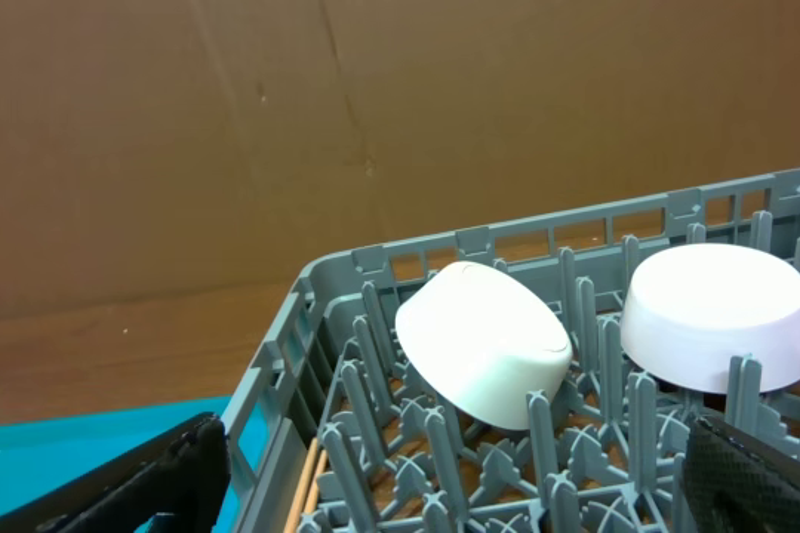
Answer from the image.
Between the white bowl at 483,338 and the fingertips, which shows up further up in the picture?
the white bowl at 483,338

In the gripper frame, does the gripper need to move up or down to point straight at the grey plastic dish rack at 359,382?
down

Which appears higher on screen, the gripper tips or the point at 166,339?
the point at 166,339

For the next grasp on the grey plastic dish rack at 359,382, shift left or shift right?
left

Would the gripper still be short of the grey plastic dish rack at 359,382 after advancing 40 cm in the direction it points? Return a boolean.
false

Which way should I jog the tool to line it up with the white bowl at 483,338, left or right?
right

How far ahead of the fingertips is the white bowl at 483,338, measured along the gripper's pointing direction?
around 15.6 cm

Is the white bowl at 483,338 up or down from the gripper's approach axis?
down

